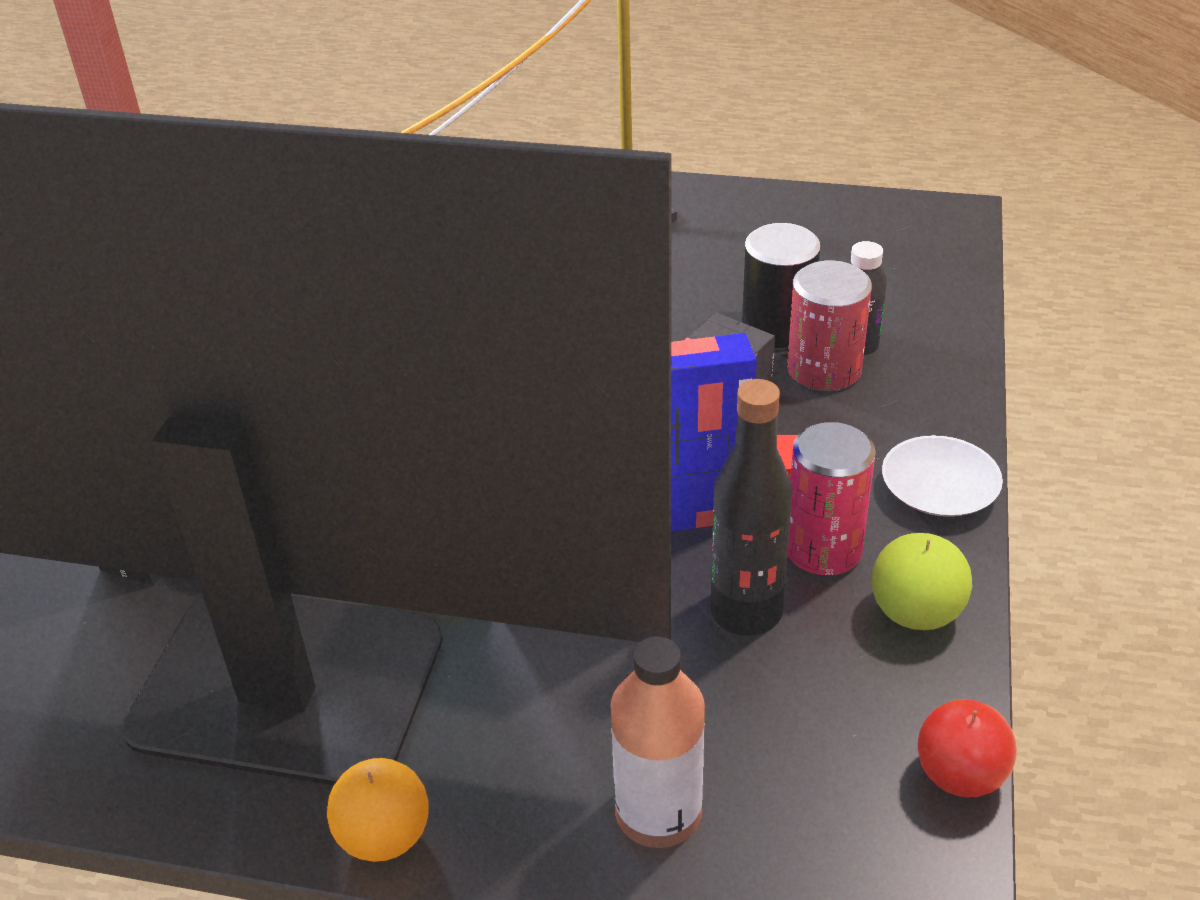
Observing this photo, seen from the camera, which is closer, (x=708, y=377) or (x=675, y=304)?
(x=708, y=377)

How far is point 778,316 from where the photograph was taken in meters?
1.367

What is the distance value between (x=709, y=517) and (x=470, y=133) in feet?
8.377

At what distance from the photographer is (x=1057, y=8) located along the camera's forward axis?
3727 millimetres

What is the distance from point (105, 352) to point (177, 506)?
0.379ft

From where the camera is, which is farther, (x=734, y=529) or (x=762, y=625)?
(x=762, y=625)

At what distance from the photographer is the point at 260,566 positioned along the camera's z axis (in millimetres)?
949

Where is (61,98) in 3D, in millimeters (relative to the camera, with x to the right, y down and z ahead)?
(-1497, -977, 3786)

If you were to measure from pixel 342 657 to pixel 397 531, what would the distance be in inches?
8.14

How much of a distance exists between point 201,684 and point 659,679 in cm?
41.4

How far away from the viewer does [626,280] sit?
0.758m

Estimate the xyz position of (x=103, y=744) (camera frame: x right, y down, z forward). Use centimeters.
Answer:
(-38.3, 22.7, 105.1)

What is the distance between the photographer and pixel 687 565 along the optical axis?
1.173 meters

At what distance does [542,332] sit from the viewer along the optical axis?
0.794 m

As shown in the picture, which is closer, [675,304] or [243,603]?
[243,603]

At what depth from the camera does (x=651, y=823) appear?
0.947m

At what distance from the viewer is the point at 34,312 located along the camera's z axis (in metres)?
0.870

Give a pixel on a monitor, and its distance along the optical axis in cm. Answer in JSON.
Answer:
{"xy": [333, 404], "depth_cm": 86.8}
